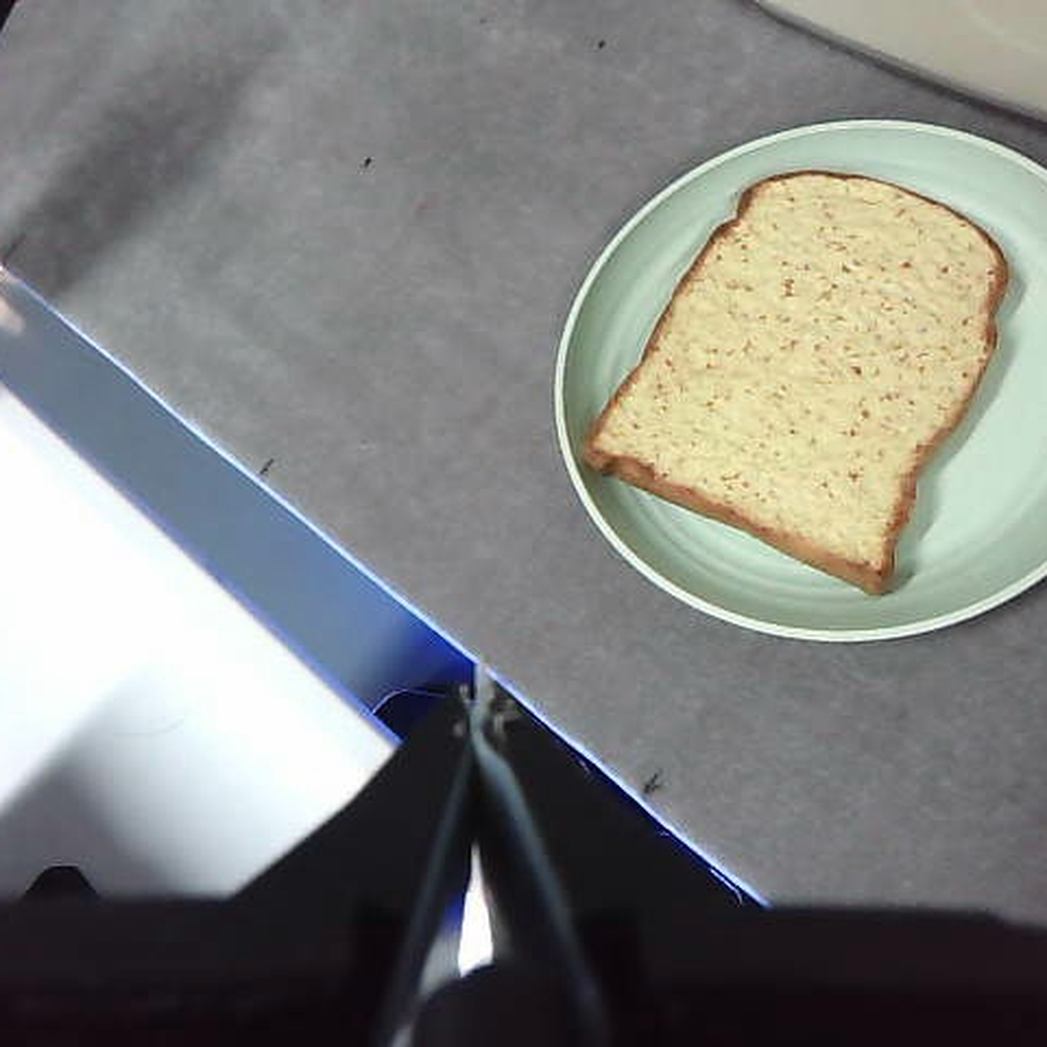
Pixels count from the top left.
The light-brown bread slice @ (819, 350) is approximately 0.11 meters in width.
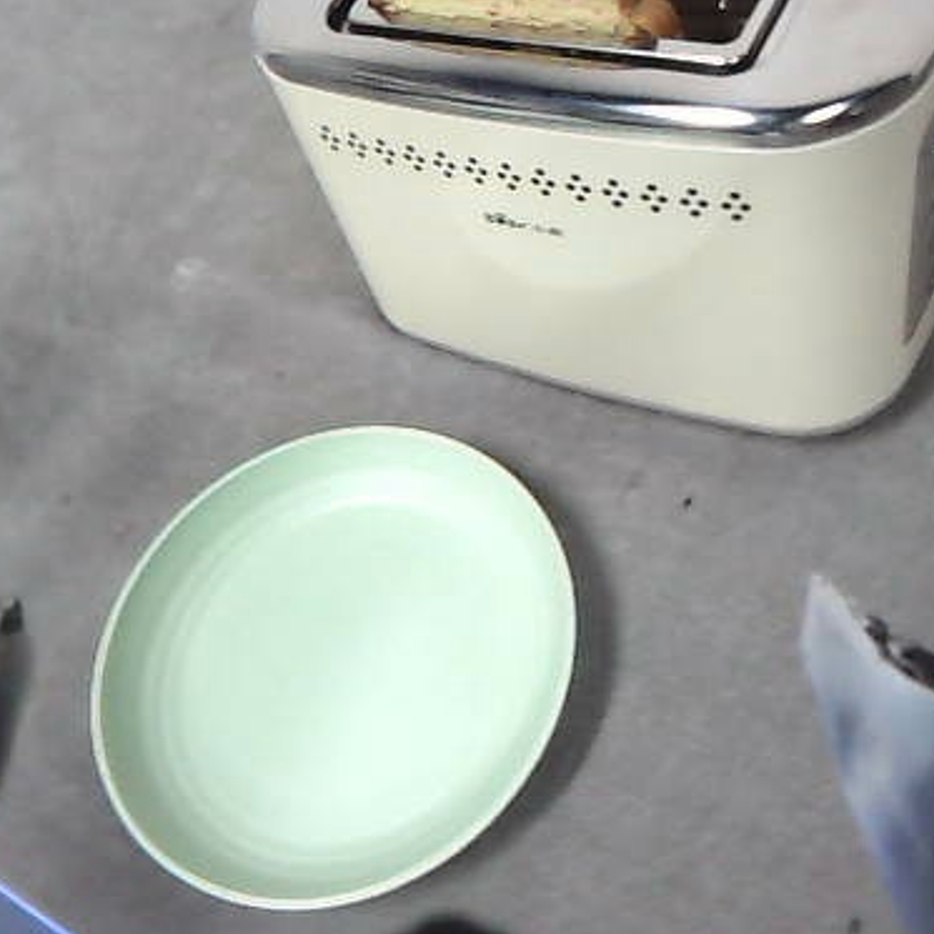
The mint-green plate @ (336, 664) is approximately 0.20 meters in width.
